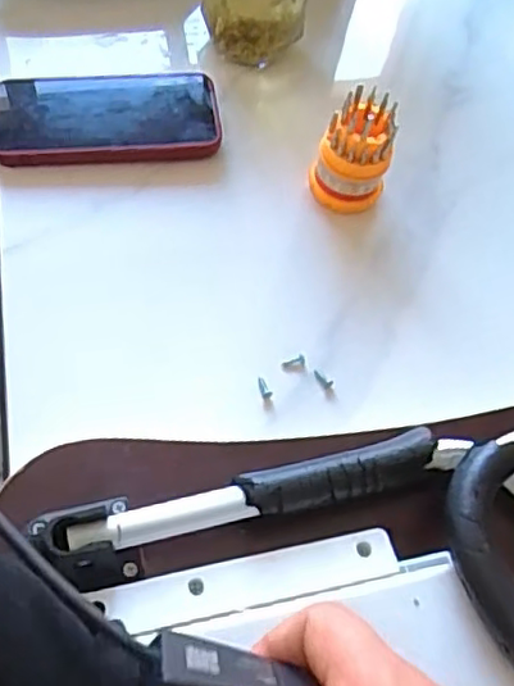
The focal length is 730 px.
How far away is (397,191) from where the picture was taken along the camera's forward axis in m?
0.530

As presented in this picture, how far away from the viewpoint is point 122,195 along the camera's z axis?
1.624 ft

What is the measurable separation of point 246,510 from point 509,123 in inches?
15.58

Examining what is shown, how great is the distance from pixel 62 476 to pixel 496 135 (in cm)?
42.0

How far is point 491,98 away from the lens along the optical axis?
601mm

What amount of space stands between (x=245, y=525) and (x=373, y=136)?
255 mm

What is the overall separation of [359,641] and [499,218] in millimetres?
380

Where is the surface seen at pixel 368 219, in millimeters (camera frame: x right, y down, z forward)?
(76, -88, 516)

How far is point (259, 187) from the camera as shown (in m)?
0.507

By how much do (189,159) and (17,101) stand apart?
5.23 inches

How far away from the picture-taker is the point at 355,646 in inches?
9.31

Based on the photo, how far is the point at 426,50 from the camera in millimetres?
628

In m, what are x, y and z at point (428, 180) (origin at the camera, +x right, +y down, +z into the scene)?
(0.124, -0.121, 0.542)

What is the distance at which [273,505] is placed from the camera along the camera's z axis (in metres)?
0.371

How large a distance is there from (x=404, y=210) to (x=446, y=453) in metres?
0.197

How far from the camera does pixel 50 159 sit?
0.496 meters

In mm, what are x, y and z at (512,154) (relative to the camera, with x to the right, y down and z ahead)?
(194, -147, 572)

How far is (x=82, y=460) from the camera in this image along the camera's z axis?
0.388 meters
